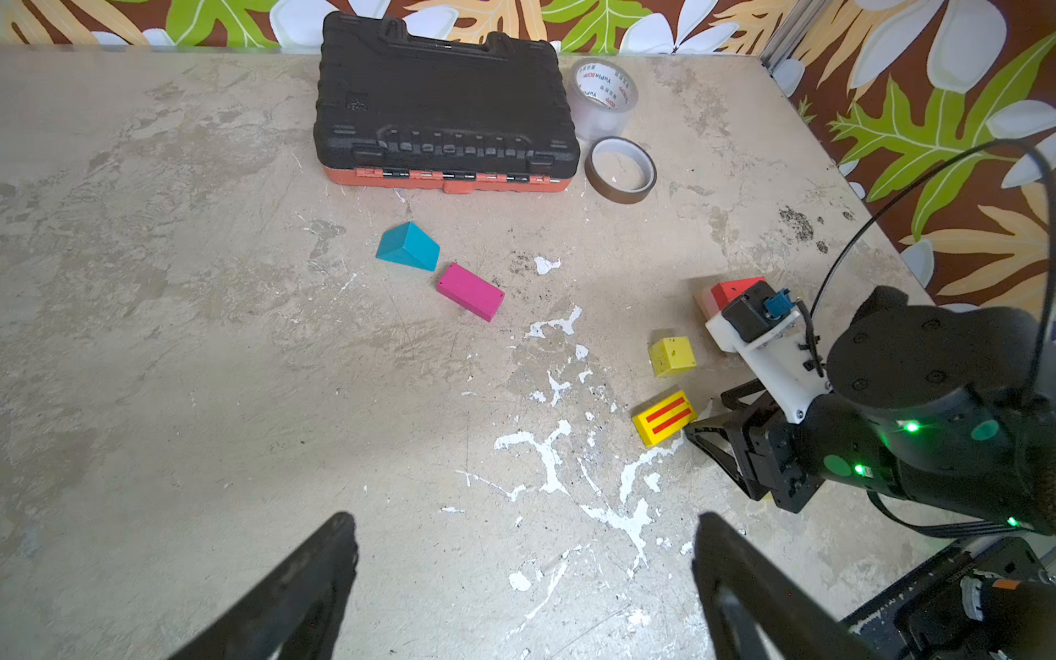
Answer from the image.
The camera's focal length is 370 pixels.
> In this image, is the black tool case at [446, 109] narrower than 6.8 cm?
no
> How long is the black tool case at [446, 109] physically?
25.7 cm or so.
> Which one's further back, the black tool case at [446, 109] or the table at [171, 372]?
The black tool case, it's more distant.
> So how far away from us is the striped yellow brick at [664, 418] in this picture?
The camera is 35.5 cm from the striped yellow brick at [664, 418].
